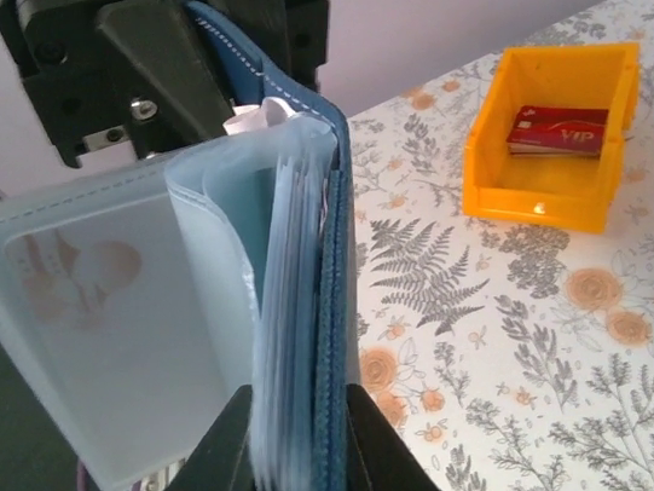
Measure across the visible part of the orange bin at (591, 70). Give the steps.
True size ≈ 12.2 cm
Edge pixels: (476, 119), (624, 139)
Size in pixels = √((624 − 476)² + (139 − 119)²) = 149 px
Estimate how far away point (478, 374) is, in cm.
42.7
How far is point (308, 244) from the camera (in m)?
0.08
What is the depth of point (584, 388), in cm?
38.8
